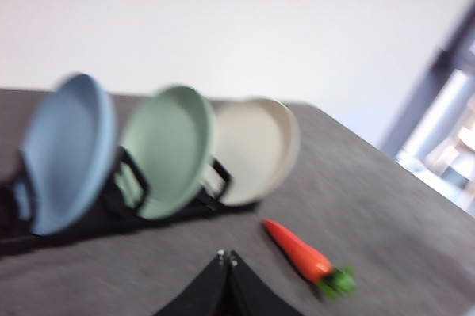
The left-right offset of the green plate seen at (170, 151) with respect to the end effector is 8.8 centimeters left.
For the fingers to line up with the rack seen at (16, 230), the hand should shift 24.5 centimeters left.
Relative to the end effector, the carrot seen at (308, 253) falls on the right.
The axial distance from the jaws to the rack seen at (16, 230) is 26.2 centimeters.
